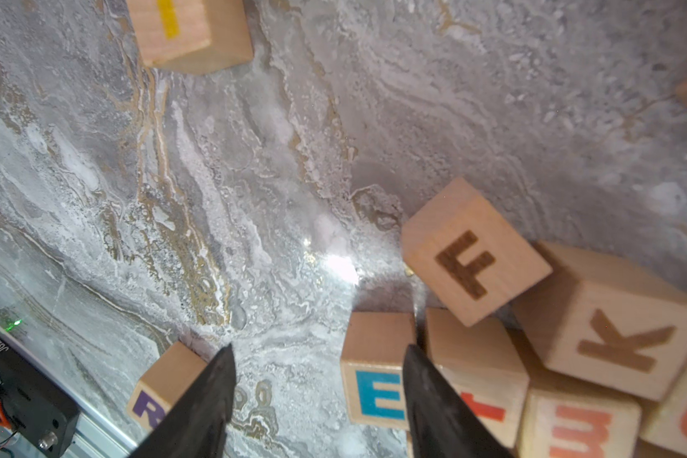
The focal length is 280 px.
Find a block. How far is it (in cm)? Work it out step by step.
Location: (463, 250)
Opposite edges: (432, 290), (506, 221)
Apparent size = √((506 − 432)² + (290 − 221)²) = 101 px
True size ≈ 2.9 cm
Depth = focal length × true size / apparent size = 280 × 2.9 / 101 = 8.0 cm
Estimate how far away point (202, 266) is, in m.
0.153
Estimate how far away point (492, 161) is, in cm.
10.3
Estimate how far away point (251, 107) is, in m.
0.123
